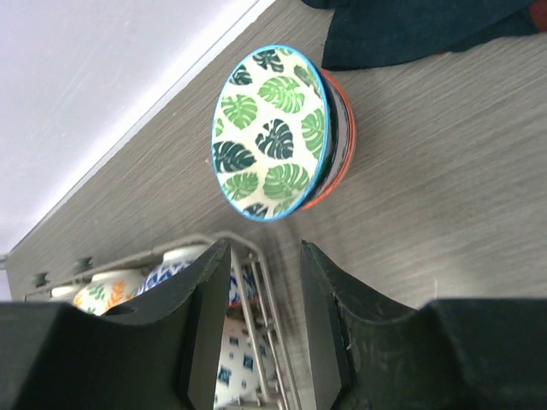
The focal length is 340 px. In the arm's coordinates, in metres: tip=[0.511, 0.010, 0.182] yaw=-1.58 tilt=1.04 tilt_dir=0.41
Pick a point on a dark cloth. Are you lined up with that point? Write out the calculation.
Dark cloth: pixel (373, 33)
Going straight down, the gripper lands at: (376, 234)
Offset right in the picture: about 0.005 m
Offset up in the picture: about 0.165 m
Picture right, in the arm's axes = (cos(yaw), sin(yaw)) = (cos(-1.58), sin(-1.58)) = (-0.009, -1.000)
Picture up, in the arm's axes = (-sin(yaw), cos(yaw)) = (1.000, -0.009)
Move = offset right * picture right + offset up * picture up = 0.005 * (-0.009, -1.000) + 0.165 * (1.000, -0.009) = (0.165, -0.006) m
New position = tip + move = (0.511, 0.010) + (0.165, -0.006) = (0.676, 0.004) m
Length of the move = sqrt(0.165^2 + (-0.006)^2) = 0.165 m
Lined up (within 0.02 m)? 0.165 >= 0.02, so no
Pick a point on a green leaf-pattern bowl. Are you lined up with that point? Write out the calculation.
Green leaf-pattern bowl: pixel (270, 138)
Going straight down, the gripper lands at: (376, 234)
Offset right in the picture: about -0.076 m
Offset up in the picture: about 0.083 m
Picture right, in the arm's axes = (cos(yaw), sin(yaw)) = (cos(-1.58), sin(-1.58)) = (-0.009, -1.000)
Picture up, in the arm's axes = (-sin(yaw), cos(yaw)) = (1.000, -0.009)
Move = offset right * picture right + offset up * picture up = -0.076 * (-0.009, -1.000) + 0.083 * (1.000, -0.009) = (0.084, 0.075) m
New position = tip + move = (0.511, 0.010) + (0.084, 0.075) = (0.595, 0.085) m
Length of the move = sqrt(0.084^2 + 0.075^2) = 0.113 m
Lined up (within 0.02 m)? 0.113 >= 0.02, so no
